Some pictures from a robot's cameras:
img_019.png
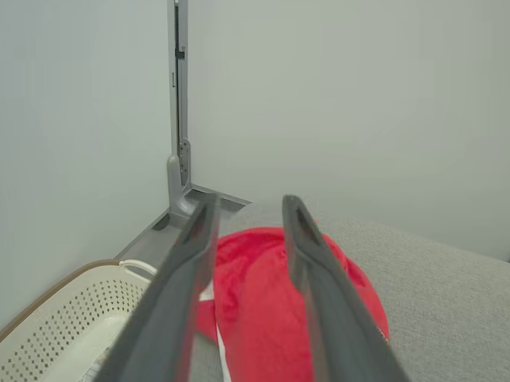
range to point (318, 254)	86 millimetres
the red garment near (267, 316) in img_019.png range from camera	258 millimetres
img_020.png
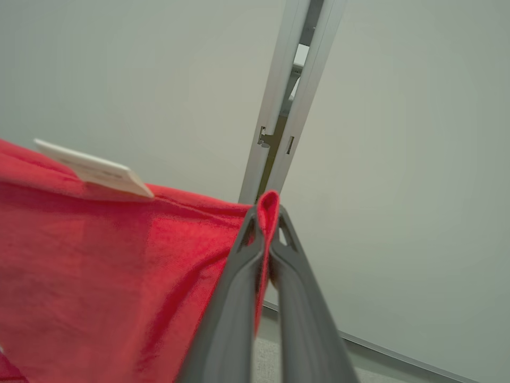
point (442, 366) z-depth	644 millimetres
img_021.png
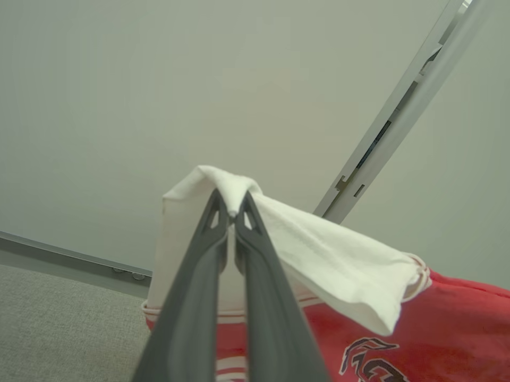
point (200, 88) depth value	473 millimetres
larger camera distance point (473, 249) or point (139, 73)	point (473, 249)
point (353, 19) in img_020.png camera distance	402 millimetres
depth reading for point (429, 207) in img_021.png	665 millimetres
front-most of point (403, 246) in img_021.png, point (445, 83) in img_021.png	point (445, 83) in img_021.png
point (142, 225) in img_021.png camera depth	583 millimetres
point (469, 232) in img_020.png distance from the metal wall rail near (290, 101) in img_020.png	428 millimetres
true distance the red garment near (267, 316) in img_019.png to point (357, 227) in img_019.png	244 millimetres
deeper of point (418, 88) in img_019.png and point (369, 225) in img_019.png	point (418, 88) in img_019.png
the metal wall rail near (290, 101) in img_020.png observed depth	469 millimetres
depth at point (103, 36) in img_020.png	468 millimetres
